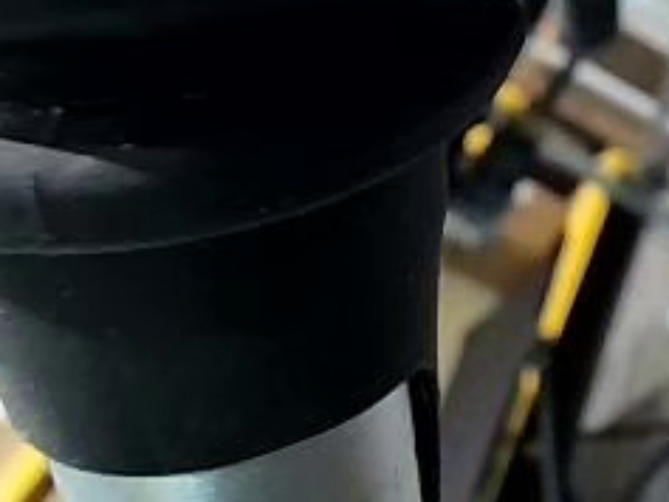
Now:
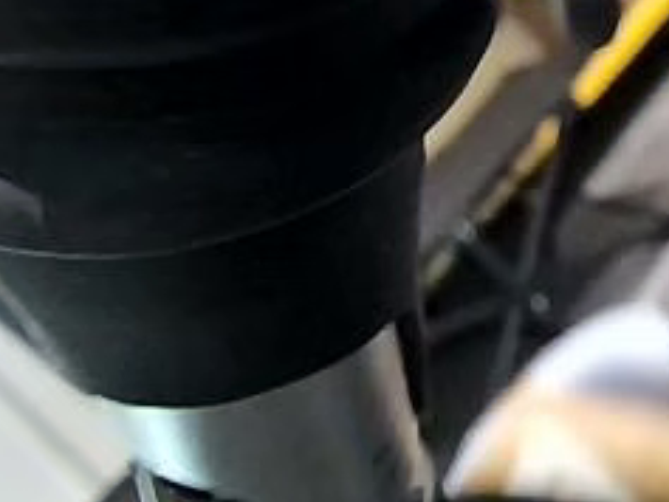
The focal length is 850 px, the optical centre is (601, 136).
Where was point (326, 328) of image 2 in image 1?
on the gripper
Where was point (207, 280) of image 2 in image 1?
on the gripper
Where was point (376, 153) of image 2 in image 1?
on the gripper
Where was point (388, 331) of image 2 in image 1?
on the gripper
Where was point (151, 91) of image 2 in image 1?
on the gripper
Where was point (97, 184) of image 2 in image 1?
on the gripper
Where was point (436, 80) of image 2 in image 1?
on the gripper
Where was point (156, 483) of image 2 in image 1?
on the gripper
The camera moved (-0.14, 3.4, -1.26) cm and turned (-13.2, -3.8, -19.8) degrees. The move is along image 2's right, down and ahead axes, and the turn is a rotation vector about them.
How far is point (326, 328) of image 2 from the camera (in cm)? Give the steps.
Same point in image 1: it moves with the camera, so can't triangulate
Depth: about 7.1 cm
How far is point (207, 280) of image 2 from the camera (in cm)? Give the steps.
Same point in image 1: it moves with the camera, so can't triangulate
Depth: about 6.3 cm
